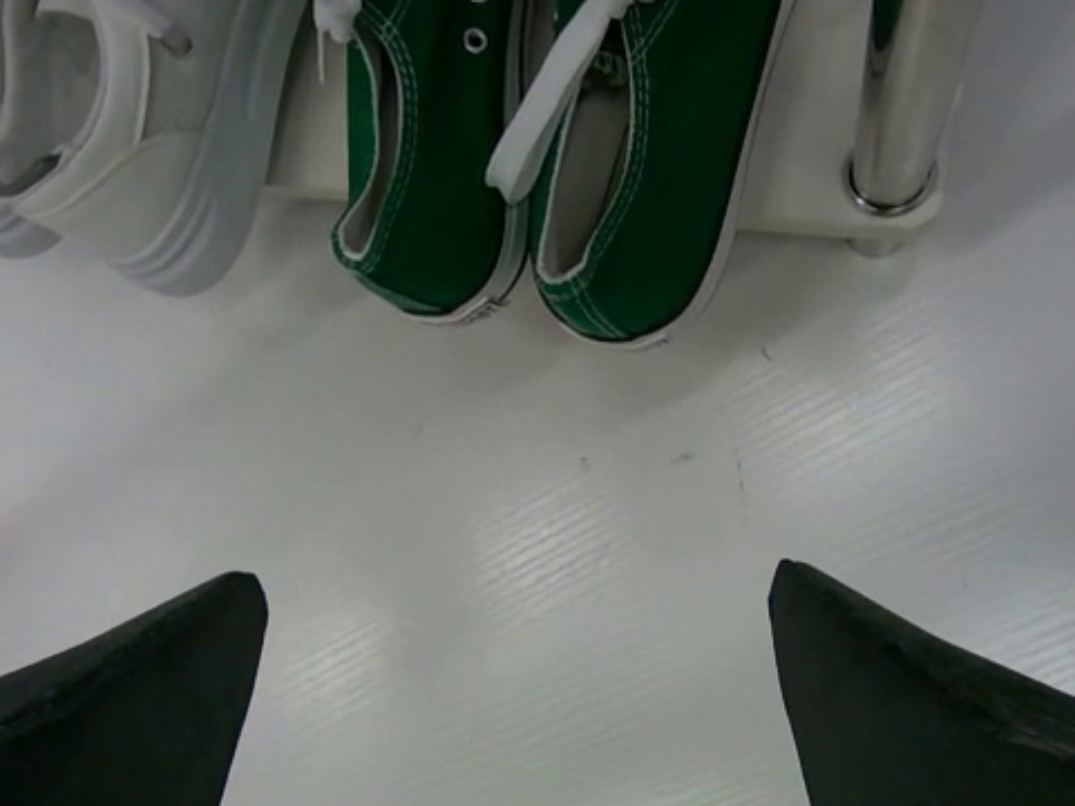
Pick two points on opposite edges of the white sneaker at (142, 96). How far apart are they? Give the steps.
Physical size: about 9.6 cm
Endpoints: (6, 73), (273, 120)
Size in the image = sqrt((273 - 6)^2 + (120 - 73)^2) = 271 px
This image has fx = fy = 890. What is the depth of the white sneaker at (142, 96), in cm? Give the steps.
Distance from the camera = focal length * physical size / size in the image = 890 * 9.6 / 271 = 31.5 cm
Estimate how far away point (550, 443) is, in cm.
40.1
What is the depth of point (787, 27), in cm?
31.7
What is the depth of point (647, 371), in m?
0.391
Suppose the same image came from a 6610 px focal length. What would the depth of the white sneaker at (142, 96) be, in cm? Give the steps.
Distance from the camera = focal length * physical size / size in the image = 6610 * 9.6 / 271 = 234.2 cm
